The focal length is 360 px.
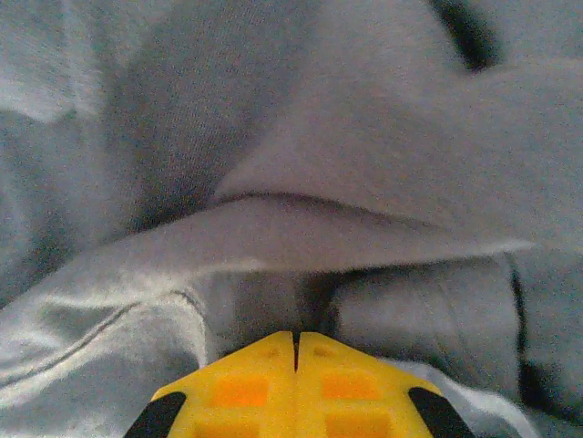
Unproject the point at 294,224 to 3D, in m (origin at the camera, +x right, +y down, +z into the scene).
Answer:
(0.001, 0.001, 0.073)

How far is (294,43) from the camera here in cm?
7.6

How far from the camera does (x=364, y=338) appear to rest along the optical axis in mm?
107

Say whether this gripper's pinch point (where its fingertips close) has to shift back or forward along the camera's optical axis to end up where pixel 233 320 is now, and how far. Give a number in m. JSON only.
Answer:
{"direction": "forward", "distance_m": 0.021}

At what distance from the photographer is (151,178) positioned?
9.3 centimetres

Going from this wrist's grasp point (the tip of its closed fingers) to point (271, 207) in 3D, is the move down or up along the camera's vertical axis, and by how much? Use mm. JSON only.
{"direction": "up", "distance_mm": 37}

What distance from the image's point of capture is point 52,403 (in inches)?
5.51

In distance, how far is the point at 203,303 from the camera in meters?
0.122

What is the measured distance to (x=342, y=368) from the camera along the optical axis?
7.2 cm

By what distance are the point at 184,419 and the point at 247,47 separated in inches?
2.97

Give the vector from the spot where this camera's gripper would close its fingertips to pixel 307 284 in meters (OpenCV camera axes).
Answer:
(0.003, -0.015, 0.016)

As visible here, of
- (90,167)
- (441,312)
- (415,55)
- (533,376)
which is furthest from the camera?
(533,376)

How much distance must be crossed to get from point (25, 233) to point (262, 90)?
8.3cm

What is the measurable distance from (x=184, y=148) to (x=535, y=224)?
77mm

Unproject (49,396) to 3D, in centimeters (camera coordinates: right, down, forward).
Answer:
(-9.4, 6.9, 13.8)

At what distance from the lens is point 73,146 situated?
0.088 m

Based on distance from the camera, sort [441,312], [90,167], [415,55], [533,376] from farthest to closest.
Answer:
[533,376] > [441,312] > [90,167] > [415,55]

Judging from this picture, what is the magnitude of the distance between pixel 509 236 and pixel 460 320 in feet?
0.212

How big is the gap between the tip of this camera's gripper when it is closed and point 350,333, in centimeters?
2.1

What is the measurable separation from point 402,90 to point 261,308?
0.076m

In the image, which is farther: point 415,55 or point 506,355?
point 506,355

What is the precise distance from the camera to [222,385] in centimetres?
6.9

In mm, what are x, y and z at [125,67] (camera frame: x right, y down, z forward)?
(-36, -33, 77)

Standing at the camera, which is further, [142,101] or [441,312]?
[441,312]

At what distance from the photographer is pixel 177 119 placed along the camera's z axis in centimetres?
8.7

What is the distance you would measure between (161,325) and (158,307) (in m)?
0.013

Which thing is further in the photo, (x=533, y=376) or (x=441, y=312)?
(x=533, y=376)
